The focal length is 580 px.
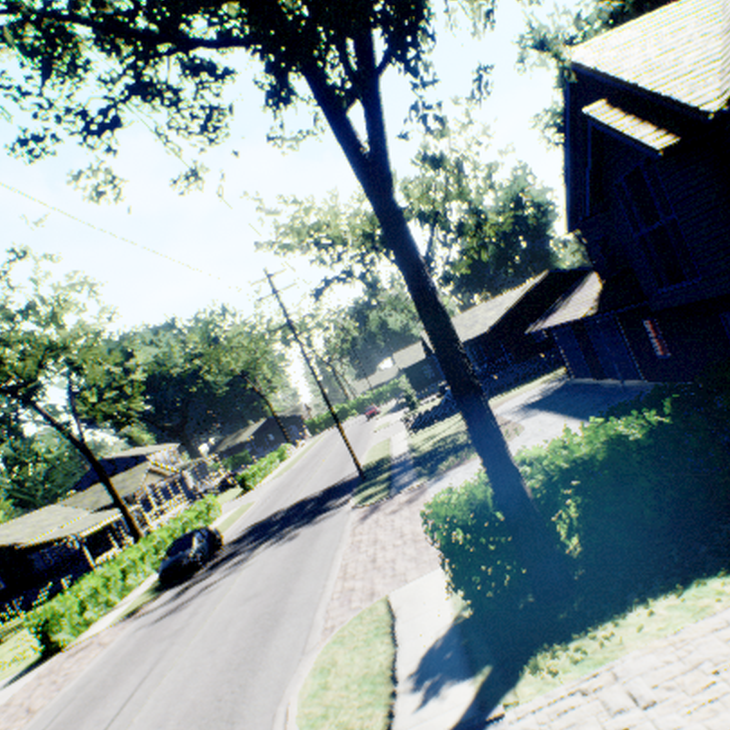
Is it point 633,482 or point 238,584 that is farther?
point 238,584

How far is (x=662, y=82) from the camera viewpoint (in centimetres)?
1451

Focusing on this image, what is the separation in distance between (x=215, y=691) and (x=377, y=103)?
12037 mm

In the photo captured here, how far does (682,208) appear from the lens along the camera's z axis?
13862 mm

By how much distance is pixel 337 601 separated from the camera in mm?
14143

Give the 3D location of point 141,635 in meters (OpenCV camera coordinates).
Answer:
(-7.63, 9.45, 20.17)

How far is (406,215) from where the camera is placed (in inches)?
1478

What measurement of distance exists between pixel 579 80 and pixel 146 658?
22.2m

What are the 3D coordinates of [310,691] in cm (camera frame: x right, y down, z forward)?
(-94, 588, 1004)

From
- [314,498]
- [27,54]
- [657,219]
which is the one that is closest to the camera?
[27,54]

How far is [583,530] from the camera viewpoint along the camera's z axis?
10.3 meters

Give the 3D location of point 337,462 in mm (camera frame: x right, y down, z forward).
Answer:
(-1906, 7807, 45118)

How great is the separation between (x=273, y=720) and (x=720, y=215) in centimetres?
1456

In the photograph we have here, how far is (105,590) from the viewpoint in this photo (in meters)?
27.4

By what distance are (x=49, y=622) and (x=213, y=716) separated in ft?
53.0

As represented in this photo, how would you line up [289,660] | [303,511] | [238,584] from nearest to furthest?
1. [289,660]
2. [238,584]
3. [303,511]

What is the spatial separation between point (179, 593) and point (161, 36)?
20.4 m

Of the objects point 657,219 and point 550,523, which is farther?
point 657,219

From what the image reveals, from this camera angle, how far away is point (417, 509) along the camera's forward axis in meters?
19.5

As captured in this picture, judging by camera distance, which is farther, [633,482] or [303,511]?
[303,511]

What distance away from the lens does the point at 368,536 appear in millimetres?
18766

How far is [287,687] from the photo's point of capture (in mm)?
10818

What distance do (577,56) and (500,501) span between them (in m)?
14.8
